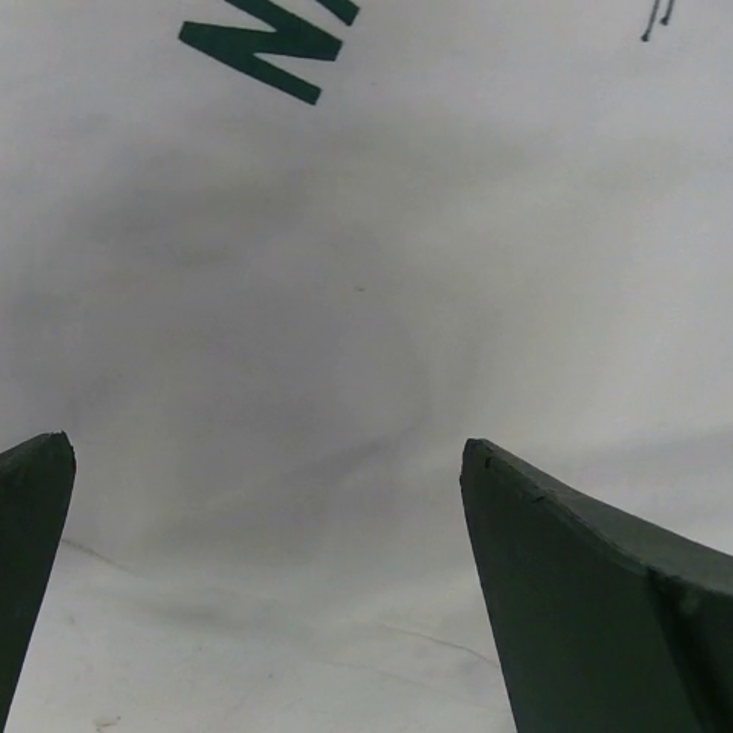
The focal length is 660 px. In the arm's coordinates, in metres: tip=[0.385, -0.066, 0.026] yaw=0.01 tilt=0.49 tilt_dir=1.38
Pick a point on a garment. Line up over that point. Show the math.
Garment: pixel (14, 229)
Going straight down, the gripper lands at: (261, 422)
Offset right in the image ≈ -0.052 m
Offset up in the image ≈ 0.048 m
Image right, in the arm's axes = (cos(yaw), sin(yaw)) = (cos(0.01), sin(0.01)) = (1.000, 0.010)
Image up, in the arm's axes = (-sin(yaw), cos(yaw)) = (-0.010, 1.000)
Move = offset right × image right + offset up × image up = -0.052 × (1.000, 0.010) + 0.048 × (-0.010, 1.000) = (-0.052, 0.047) m
Target = tip + move = (0.385, -0.066) + (-0.052, 0.047) = (0.333, -0.019) m
Distance to move = √((-0.052)² + 0.047²) = 0.070 m
Lined up already (within 0.02 m)? 0.070 ≥ 0.02, so no
